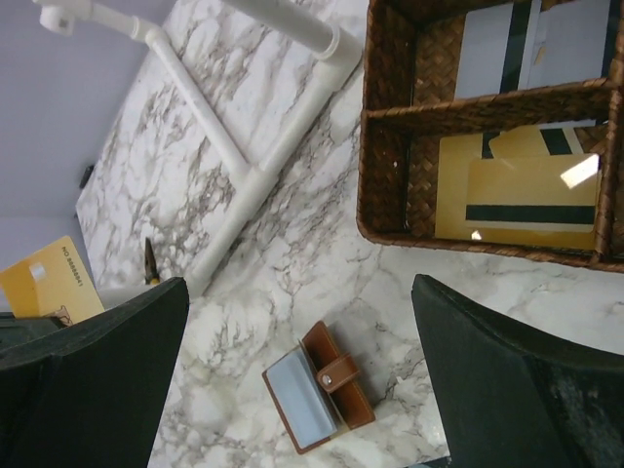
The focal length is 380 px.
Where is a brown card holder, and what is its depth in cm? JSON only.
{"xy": [336, 375], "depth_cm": 34.6}
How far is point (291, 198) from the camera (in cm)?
44.5
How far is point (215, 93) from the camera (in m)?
0.535
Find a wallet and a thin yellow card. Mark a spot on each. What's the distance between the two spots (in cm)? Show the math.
Wallet: at (322, 404), depth ≈ 40.3 cm
Thin yellow card: at (46, 285), depth ≈ 21.8 cm
Offset in the image plane ≈ 22.1 cm
Depth offset = 40.3 - 21.8 = 18.5 cm
Distance = √(offset in the image plane² + depth offset²) = √(22.1² + 18.5²) = 28.8 cm
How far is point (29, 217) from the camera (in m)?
0.889
